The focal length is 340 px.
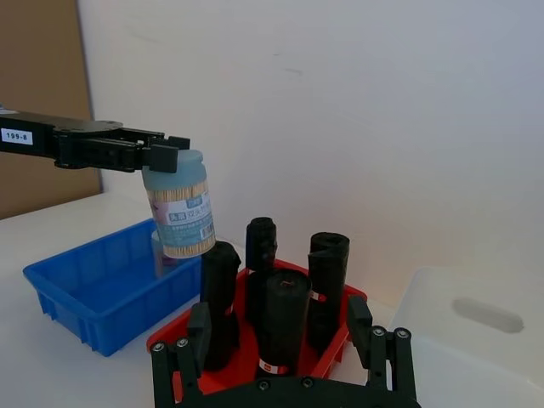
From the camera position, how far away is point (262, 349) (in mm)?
332

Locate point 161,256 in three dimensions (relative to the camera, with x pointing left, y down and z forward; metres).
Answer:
(0.180, 0.085, 0.549)

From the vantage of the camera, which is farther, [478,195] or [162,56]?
[162,56]

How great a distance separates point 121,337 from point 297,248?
1.083ft

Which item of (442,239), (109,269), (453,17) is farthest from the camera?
(109,269)

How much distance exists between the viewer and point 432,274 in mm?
456

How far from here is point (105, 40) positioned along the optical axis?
74.2 cm

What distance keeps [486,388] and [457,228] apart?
201mm

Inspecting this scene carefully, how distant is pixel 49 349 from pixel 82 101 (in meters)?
0.622

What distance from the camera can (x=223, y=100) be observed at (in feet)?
2.034

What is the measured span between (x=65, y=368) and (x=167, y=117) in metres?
0.495

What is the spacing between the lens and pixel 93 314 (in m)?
0.388

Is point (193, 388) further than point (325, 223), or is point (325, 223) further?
point (325, 223)

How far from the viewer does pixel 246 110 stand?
1.969 ft

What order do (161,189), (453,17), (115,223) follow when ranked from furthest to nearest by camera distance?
1. (115,223)
2. (453,17)
3. (161,189)

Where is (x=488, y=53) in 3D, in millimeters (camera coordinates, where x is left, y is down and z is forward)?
(-254, -177, 387)

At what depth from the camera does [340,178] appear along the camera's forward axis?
1.774ft

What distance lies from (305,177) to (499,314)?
33.5cm

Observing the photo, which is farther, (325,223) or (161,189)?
(325,223)

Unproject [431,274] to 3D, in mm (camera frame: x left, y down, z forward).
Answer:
(-220, 96, 456)

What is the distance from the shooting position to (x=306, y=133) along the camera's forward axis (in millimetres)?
549

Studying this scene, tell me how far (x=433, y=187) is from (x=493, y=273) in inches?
5.55

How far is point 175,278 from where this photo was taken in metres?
0.487
